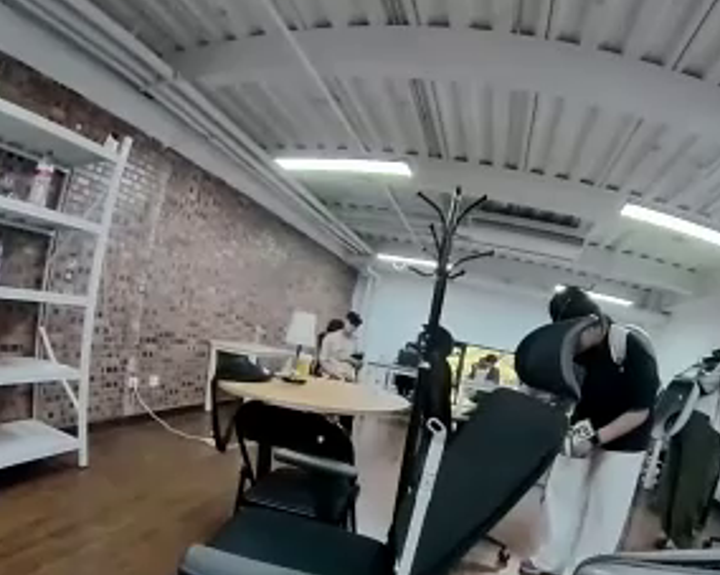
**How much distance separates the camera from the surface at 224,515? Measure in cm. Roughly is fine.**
182 cm

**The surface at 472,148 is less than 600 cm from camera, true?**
yes

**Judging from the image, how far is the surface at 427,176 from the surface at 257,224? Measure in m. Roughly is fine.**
1.98 m

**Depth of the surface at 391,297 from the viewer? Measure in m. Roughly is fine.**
5.79 m

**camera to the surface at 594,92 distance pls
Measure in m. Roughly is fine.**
1.95 m

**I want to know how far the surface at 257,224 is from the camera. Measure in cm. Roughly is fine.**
467 cm

